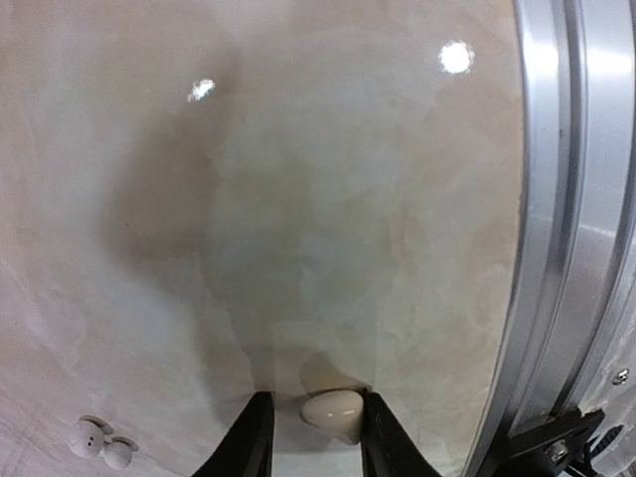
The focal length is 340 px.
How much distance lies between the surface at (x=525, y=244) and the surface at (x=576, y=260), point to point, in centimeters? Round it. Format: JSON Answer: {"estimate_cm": 2}
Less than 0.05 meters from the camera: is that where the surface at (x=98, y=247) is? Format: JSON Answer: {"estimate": false}
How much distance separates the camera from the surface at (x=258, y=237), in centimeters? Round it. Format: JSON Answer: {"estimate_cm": 7}
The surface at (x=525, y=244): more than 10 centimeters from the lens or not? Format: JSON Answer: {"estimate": false}
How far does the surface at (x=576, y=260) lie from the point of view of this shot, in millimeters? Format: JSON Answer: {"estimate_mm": 77}
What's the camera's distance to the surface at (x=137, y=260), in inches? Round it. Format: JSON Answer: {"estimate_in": 3}
